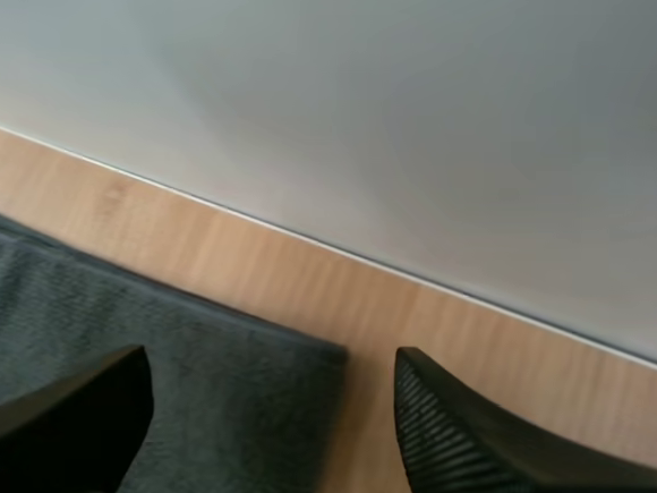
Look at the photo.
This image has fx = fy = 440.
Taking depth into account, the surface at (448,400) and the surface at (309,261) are 8 cm apart.
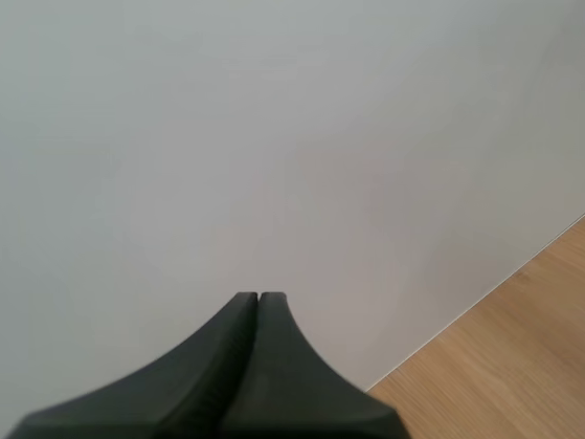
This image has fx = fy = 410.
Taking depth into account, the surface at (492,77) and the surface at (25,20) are 30 cm apart.
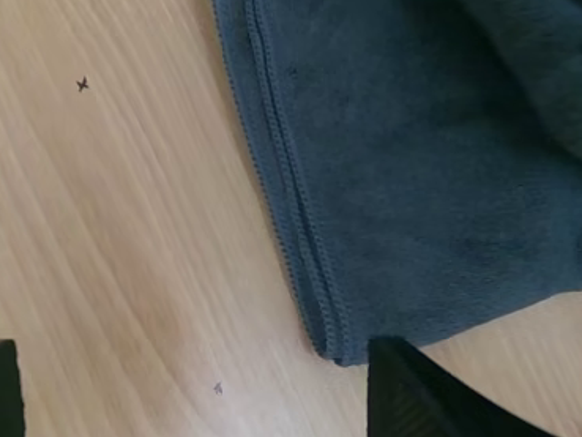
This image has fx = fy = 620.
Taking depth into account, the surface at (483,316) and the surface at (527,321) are 3 cm apart.
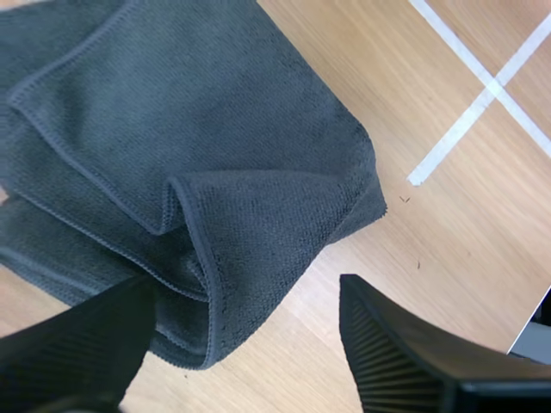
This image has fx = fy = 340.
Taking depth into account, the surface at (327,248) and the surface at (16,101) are 20 cm apart.
